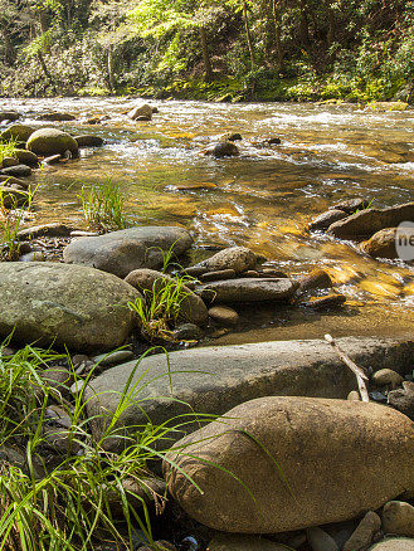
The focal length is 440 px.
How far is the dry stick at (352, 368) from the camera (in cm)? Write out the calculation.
Opposite edges: (329, 334), (369, 401)
Physical size ≈ 37.7 cm
Size in pixels = √((369 - 329)² + (401 - 334)²) = 78 px
Depth = focal length × physical size / size in pixels = 440 × 37.7 / 78 = 212.7 cm
